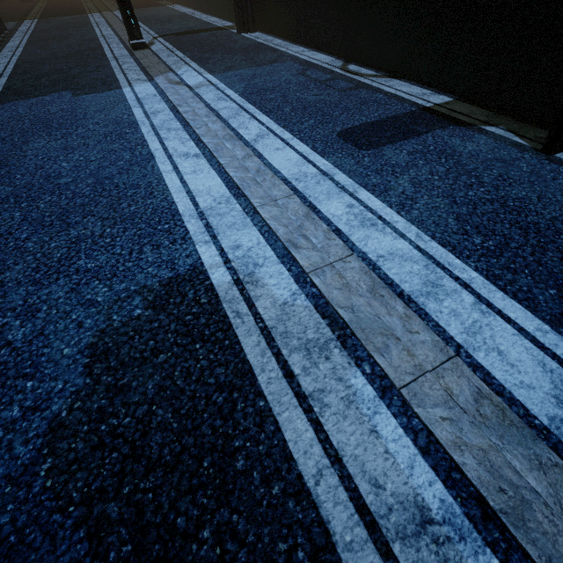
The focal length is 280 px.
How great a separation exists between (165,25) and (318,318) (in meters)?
17.5

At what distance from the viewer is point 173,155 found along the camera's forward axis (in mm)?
4480

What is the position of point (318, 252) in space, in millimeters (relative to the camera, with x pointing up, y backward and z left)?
(301, -2879, -382)

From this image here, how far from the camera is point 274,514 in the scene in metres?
1.56

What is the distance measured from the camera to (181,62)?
336 inches

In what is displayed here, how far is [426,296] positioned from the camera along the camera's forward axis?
2508mm

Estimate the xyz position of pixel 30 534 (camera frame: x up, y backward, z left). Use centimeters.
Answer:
(-139, -155, 138)

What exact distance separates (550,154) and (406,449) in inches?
185

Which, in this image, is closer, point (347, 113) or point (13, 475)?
point (13, 475)

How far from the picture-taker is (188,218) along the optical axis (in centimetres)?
337

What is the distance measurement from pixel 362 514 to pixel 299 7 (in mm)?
12246

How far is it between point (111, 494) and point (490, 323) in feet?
9.56

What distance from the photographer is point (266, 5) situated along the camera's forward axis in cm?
1038

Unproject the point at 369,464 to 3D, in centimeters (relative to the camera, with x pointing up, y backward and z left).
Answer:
(-110, -169, -53)

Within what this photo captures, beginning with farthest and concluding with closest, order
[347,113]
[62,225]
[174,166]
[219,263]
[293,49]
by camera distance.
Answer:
[293,49] → [347,113] → [174,166] → [62,225] → [219,263]

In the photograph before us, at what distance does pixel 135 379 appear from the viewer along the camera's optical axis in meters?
2.10

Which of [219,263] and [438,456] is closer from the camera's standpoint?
[438,456]

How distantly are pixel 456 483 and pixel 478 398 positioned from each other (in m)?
0.56

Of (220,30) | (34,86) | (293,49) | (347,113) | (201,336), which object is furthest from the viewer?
(220,30)

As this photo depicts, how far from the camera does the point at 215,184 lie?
3.90m

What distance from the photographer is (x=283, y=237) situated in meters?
3.05

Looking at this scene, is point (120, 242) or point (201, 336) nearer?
point (201, 336)

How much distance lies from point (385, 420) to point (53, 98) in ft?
30.9
